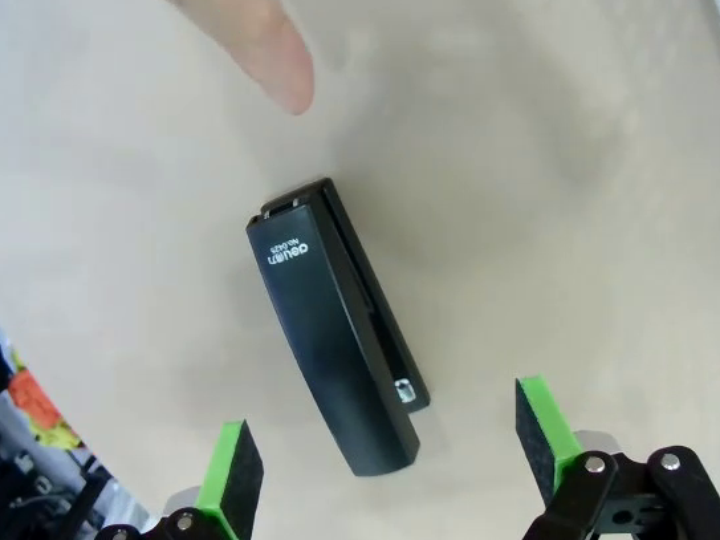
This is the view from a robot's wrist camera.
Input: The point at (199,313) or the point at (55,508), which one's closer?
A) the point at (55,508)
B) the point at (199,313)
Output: B
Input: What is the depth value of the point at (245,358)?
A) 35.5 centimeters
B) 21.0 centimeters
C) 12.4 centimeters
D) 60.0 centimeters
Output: B
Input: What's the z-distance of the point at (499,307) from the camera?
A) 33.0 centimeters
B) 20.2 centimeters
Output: B
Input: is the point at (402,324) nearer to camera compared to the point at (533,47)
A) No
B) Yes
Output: A
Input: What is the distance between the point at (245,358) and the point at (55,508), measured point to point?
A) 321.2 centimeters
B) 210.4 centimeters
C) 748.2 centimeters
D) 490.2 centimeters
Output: B
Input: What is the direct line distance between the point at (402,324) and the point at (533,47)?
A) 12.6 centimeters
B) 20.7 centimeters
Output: A
